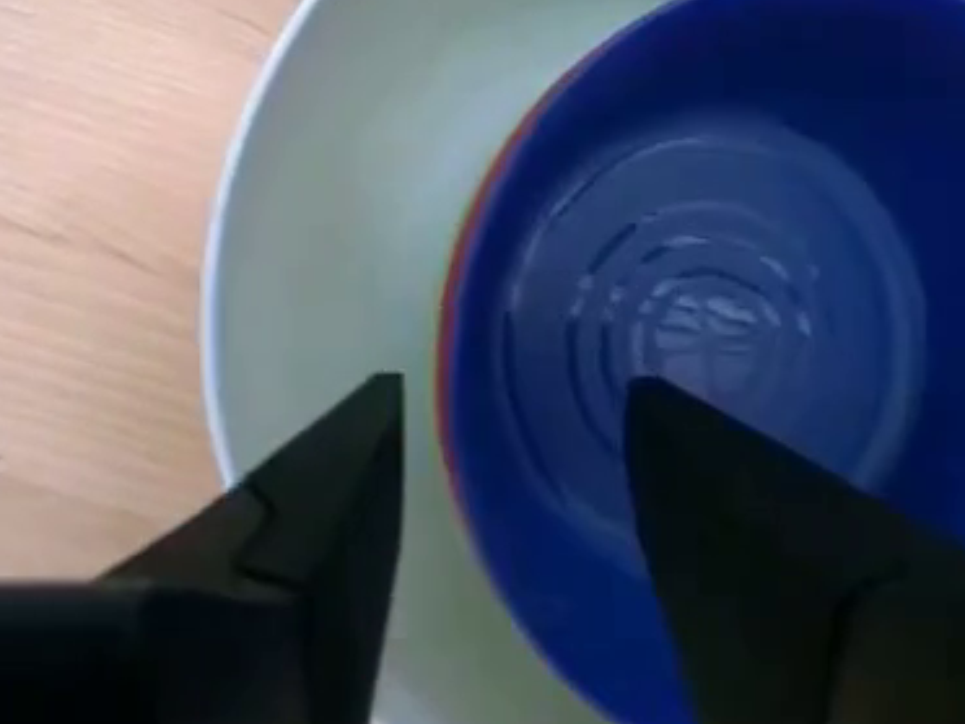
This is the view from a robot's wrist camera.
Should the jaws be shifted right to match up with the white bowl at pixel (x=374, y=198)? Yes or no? no
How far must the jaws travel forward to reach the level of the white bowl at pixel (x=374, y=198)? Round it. 5 cm
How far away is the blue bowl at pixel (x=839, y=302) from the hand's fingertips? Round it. 8 cm
